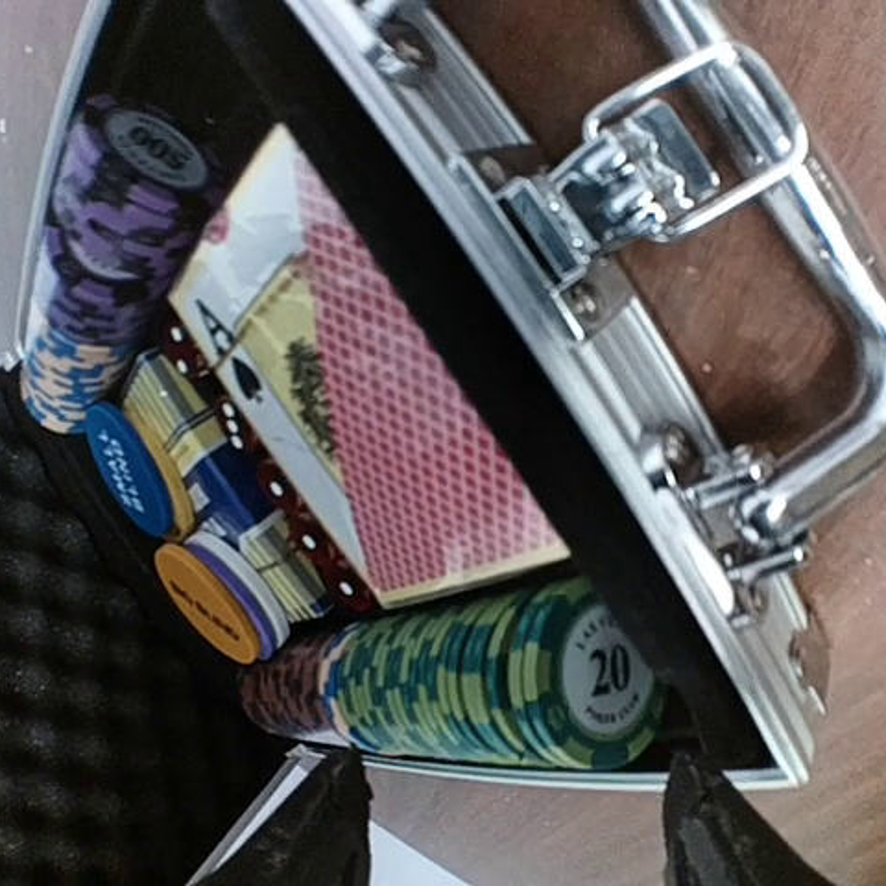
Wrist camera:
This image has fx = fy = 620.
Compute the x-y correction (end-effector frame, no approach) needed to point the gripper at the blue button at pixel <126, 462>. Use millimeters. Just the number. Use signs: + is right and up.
(-122, +16)
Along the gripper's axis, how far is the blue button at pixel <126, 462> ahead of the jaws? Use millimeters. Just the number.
91
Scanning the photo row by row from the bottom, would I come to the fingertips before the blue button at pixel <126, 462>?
yes
